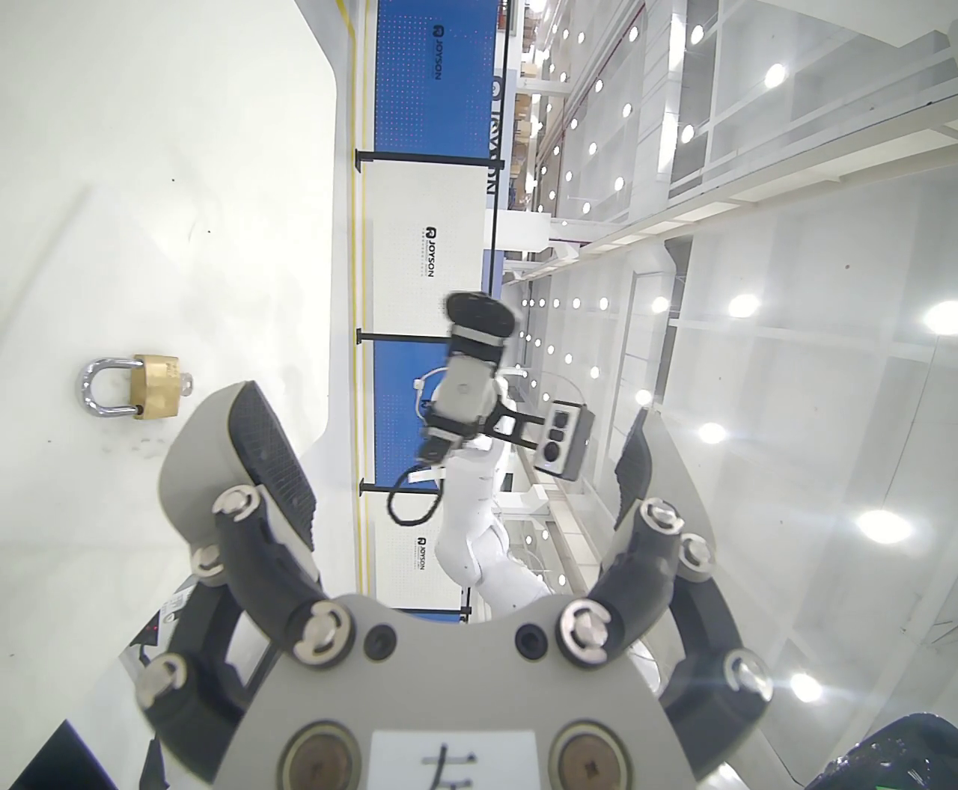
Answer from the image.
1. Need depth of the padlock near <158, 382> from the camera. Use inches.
Around 10.0 inches
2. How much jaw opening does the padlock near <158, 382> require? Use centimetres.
Around 4.5 centimetres
